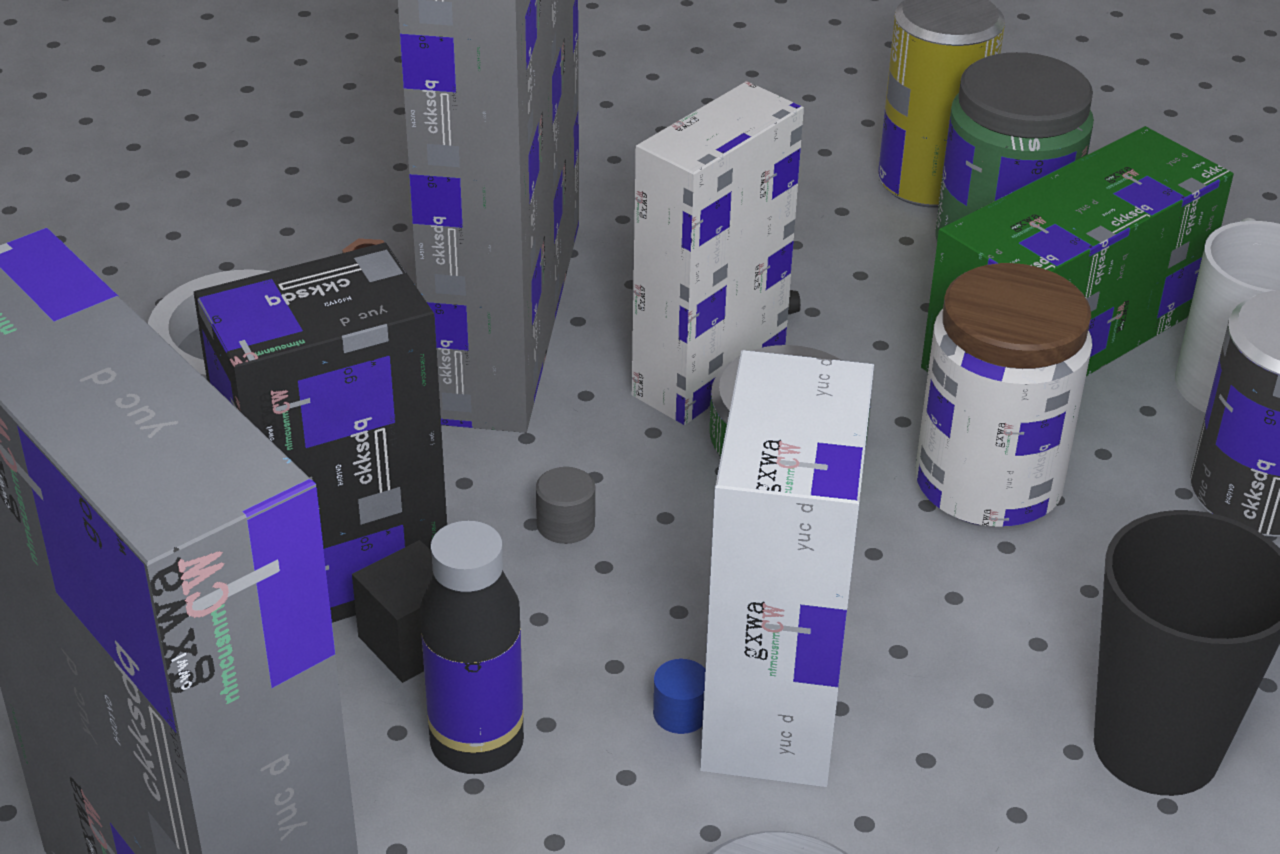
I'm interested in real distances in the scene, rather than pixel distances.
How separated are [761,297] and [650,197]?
0.351 feet

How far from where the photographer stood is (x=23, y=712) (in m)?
0.809

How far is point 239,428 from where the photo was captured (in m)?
0.641

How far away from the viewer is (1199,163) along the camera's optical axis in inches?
45.43

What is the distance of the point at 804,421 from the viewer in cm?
85.2

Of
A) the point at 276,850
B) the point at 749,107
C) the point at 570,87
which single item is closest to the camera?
the point at 276,850

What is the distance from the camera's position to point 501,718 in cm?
91.1

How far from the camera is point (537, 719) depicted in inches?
37.57

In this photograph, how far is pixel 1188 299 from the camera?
119.1 cm

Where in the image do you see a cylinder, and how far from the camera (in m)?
[565,505], 1.028 m

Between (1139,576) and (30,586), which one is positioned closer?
(30,586)

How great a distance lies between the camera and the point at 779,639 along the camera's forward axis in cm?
86.9

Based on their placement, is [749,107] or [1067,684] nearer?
[1067,684]

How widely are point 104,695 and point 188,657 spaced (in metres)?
0.085

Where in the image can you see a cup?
(1172, 675)

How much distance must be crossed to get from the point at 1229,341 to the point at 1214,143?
0.375m

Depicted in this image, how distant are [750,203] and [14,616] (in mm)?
465

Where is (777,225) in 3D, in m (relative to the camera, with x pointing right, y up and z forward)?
(0.074, 0.108, 1.099)

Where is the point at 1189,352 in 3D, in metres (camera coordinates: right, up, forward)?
(0.304, 0.041, 1.131)
